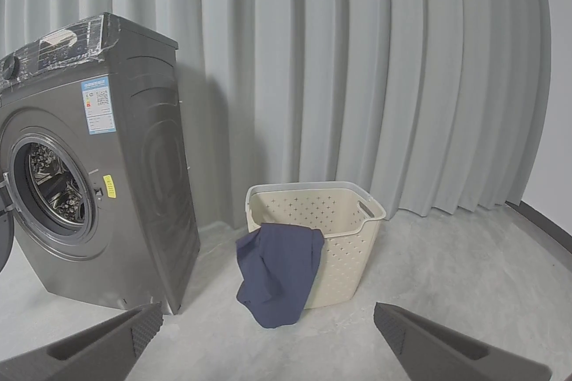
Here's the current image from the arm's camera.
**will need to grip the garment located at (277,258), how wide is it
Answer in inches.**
7.2 in.

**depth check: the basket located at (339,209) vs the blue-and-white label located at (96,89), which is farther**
The basket.

